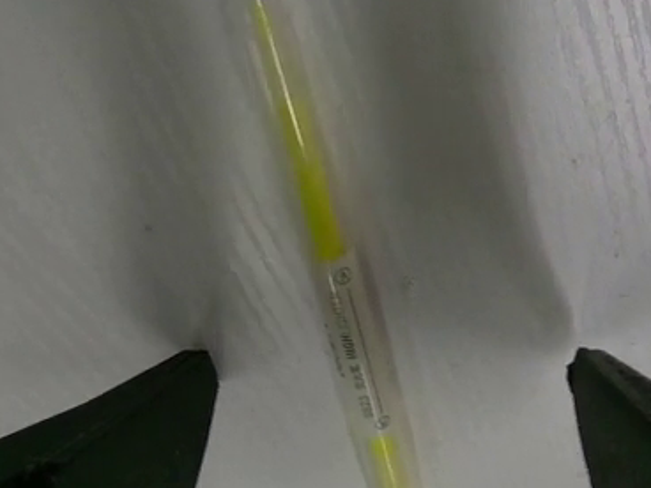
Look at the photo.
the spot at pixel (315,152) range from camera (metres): 0.126
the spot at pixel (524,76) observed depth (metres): 0.117
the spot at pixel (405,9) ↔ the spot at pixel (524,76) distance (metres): 0.023
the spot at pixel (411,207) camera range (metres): 0.131
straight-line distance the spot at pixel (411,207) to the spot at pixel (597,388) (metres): 0.048
